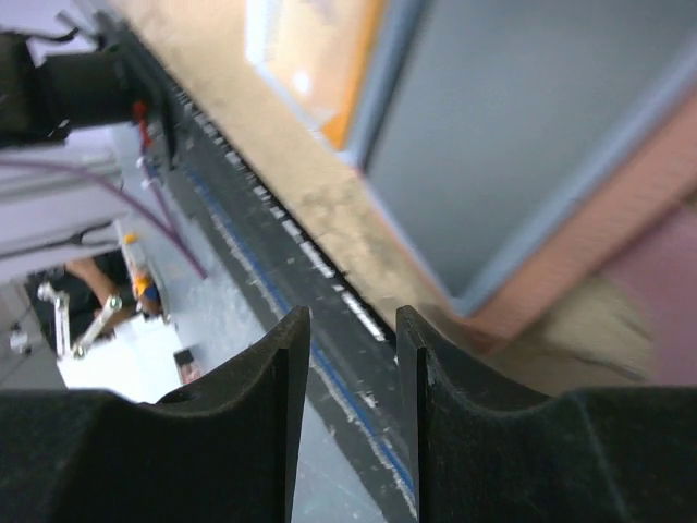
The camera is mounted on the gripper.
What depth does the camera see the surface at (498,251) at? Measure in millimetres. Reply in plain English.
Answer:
Around 107 mm.
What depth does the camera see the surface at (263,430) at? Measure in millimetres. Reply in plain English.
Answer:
Around 70 mm.
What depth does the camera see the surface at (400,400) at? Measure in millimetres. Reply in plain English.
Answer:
Around 182 mm.
